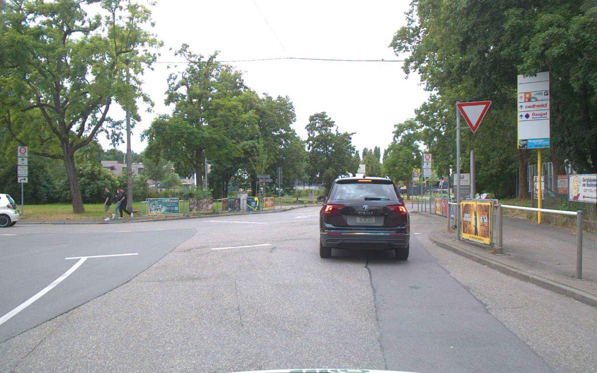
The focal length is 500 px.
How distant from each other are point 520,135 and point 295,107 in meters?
42.3

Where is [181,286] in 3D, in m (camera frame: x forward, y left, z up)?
(7.36, 1.78, -1.44)

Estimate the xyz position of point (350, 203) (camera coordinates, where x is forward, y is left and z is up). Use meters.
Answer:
(9.50, -0.89, -0.36)

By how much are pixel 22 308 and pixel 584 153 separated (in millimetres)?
19116

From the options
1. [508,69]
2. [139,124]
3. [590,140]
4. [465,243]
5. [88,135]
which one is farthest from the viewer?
[88,135]

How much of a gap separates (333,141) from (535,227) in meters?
52.9

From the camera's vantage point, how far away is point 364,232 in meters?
9.32

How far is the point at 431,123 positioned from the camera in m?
36.2

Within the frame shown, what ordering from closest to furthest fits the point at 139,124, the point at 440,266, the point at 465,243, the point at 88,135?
the point at 440,266 → the point at 465,243 → the point at 139,124 → the point at 88,135

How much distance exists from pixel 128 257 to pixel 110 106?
69.8 feet

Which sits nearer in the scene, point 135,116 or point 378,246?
point 378,246

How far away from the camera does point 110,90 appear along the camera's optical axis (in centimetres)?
2699

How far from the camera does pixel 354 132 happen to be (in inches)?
2731

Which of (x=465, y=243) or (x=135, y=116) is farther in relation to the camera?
(x=135, y=116)

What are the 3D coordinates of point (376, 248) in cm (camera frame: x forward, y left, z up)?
(971, -142, -119)

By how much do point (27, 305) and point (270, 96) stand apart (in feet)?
173

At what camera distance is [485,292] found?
275 inches

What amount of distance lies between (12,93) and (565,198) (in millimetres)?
30325

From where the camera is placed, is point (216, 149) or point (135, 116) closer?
point (135, 116)

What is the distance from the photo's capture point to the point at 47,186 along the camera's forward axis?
4748cm

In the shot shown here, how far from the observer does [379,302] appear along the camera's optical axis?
20.8 ft

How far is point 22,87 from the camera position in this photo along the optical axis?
27.3 meters

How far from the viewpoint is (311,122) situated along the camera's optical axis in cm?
7341
